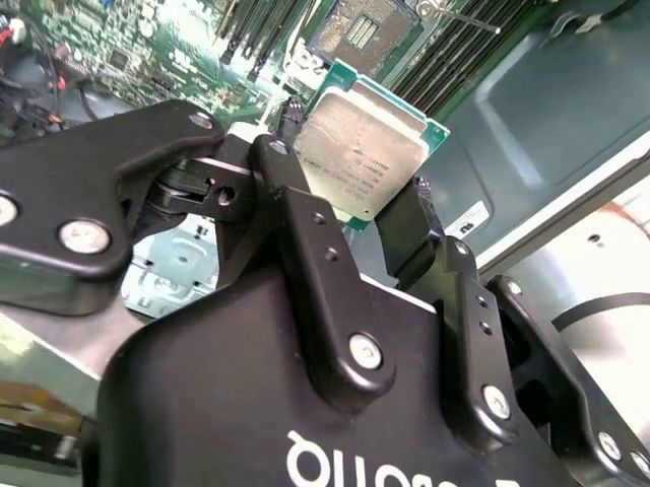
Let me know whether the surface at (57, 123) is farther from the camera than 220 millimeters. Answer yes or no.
yes
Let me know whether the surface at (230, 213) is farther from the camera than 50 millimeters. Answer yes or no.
yes
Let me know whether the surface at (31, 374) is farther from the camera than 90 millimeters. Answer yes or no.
no
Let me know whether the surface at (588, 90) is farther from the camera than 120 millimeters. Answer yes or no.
yes
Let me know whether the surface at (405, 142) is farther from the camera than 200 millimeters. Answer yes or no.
no
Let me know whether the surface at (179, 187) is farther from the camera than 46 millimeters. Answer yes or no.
yes
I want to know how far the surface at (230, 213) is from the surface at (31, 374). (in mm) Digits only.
61
